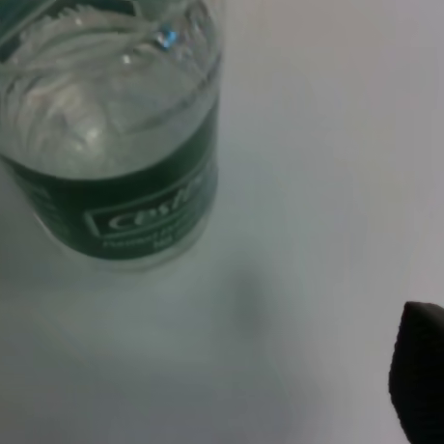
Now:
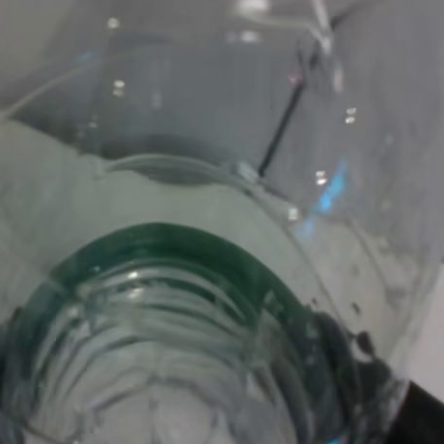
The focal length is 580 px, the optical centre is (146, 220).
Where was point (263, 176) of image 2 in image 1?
out of view
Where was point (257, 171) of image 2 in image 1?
out of view
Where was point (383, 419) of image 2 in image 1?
on the gripper
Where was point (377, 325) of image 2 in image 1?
out of view
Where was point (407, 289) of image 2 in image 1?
out of view
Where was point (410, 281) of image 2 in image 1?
out of view
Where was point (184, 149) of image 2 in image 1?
out of view
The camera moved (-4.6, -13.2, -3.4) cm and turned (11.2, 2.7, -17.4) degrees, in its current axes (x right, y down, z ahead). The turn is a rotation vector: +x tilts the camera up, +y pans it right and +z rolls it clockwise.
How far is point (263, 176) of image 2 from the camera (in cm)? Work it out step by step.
Same point in image 1: out of view, so can't triangulate
Depth ≈ 36.0 cm
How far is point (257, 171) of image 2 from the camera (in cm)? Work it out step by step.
Same point in image 1: out of view, so can't triangulate
Depth ≈ 36.1 cm
